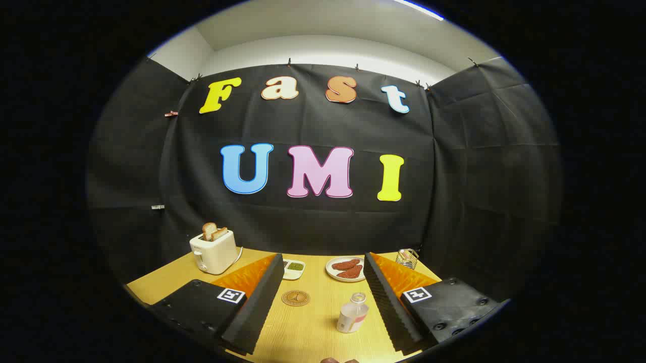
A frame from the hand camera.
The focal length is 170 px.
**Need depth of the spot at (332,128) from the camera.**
approximately 88.9 centimetres

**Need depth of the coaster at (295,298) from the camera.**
approximately 41.0 centimetres

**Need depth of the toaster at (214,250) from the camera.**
approximately 48.2 centimetres

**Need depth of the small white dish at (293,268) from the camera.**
approximately 58.9 centimetres

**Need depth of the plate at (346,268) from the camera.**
approximately 59.2 centimetres

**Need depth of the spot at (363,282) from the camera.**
approximately 50.6 centimetres

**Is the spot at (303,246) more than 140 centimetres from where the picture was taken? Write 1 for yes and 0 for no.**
0

